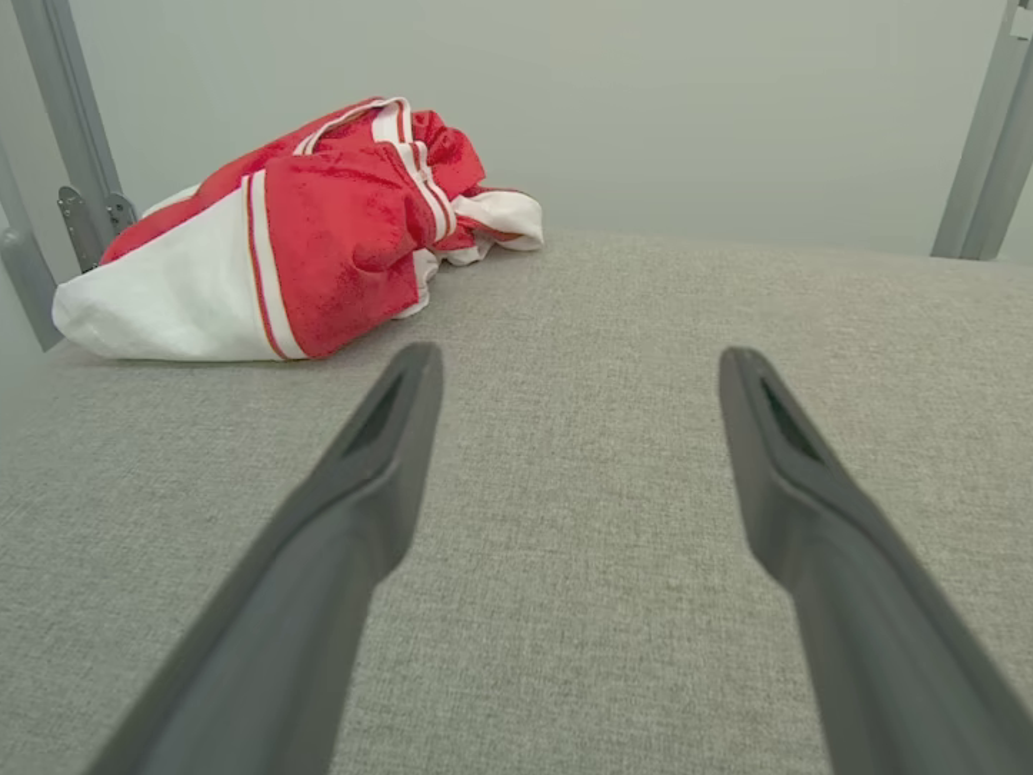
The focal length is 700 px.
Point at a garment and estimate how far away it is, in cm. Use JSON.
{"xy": [280, 258], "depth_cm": 30.8}
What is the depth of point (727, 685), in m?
0.200
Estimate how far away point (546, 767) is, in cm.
18.4
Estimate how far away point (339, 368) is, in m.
0.329
